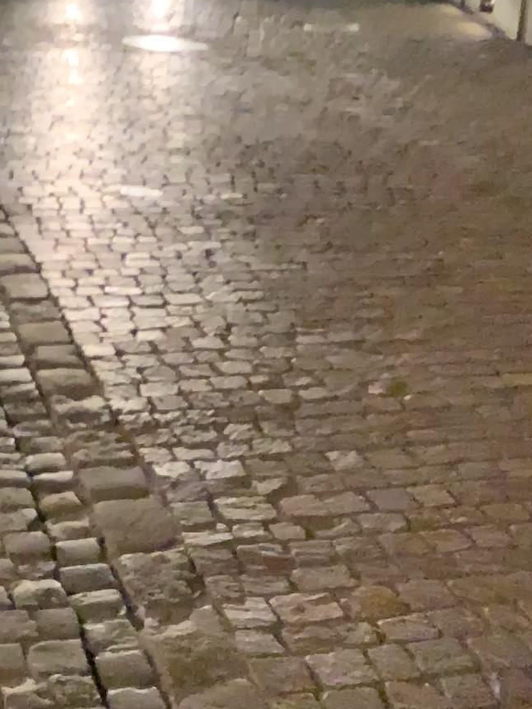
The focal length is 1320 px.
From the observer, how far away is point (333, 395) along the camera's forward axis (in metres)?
3.47

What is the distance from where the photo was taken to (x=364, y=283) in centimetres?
440

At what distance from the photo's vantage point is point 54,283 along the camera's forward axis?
4.17 meters

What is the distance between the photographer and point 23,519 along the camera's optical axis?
269 cm

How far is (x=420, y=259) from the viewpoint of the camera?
4.72 meters

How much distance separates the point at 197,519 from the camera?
2.77m

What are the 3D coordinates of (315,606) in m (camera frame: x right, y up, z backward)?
(0.09, -0.47, -2.47)

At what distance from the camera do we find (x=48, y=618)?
2.35 m

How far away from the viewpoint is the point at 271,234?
488cm

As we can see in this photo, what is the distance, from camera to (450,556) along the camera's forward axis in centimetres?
269
